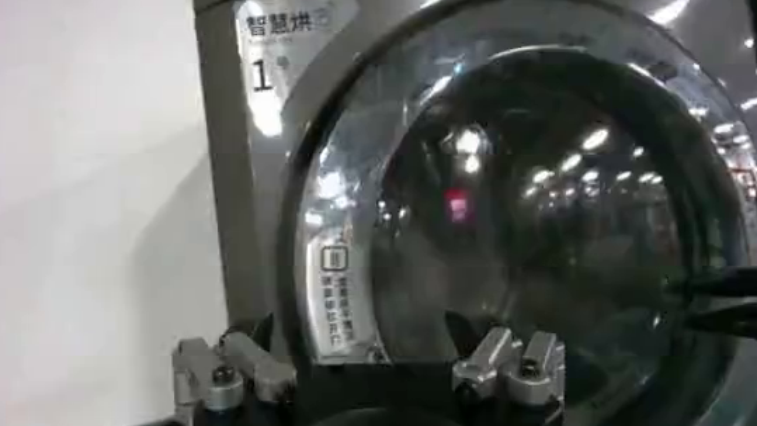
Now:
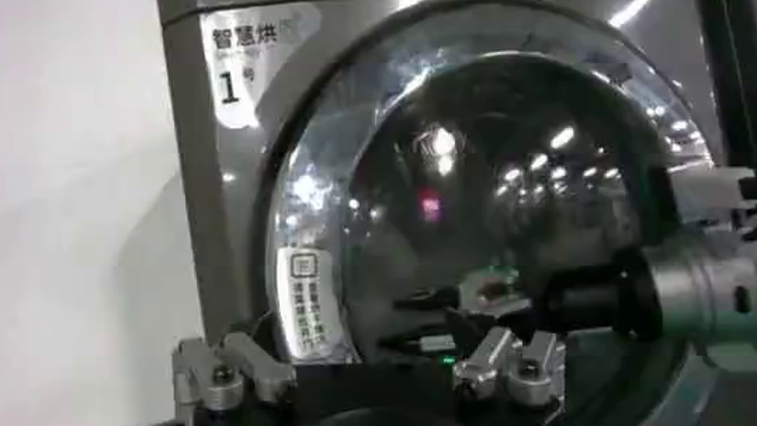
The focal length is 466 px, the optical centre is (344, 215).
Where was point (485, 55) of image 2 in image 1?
[521, 49]
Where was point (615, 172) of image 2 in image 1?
[651, 176]
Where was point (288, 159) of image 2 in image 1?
[319, 153]
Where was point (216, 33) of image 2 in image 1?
[251, 20]
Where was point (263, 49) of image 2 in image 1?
[297, 38]
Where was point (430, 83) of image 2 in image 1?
[466, 76]
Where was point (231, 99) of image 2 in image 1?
[263, 87]
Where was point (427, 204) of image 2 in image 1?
[455, 204]
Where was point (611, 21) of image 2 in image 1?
[656, 17]
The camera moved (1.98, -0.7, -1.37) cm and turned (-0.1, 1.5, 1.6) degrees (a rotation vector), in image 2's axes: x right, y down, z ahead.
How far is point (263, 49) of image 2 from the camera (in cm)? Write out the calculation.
Match in image 1: (297, 38)
Lens distortion: small
With the camera's turn undone = (297, 38) rotated by (0.1, -1.5, -1.6) degrees = (280, 38)
Disparity in x = 280 − 263 = 17 px
Pixels from centre = 280 − 344 = -64 px
Depth = (focal length × move right − pixels from centre × move ahead) ÷ disparity = (466 × 1.98 − (-64) × (-1.37)) ÷ 17 = (922.68 − 87.68) ÷ 17 = 835 ÷ 17 = 49.1 cm
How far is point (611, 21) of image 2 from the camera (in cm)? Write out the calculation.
Match in image 1: (656, 17)
Lens distortion: small
With the camera's turn undone = (656, 17) rotated by (0.1, -1.5, -1.6) degrees = (633, 11)
Disparity in x = 633 − 611 = 22 px
Pixels from centre = 633 − 344 = 289 px
Depth = (focal length × move right − pixels from centre × move ahead) ÷ disparity = (466 × 1.98 − 289 × (-1.37)) ÷ 22 = (922.68 − (-395.93)) ÷ 22 = 1318.61 ÷ 22 = 59.9 cm
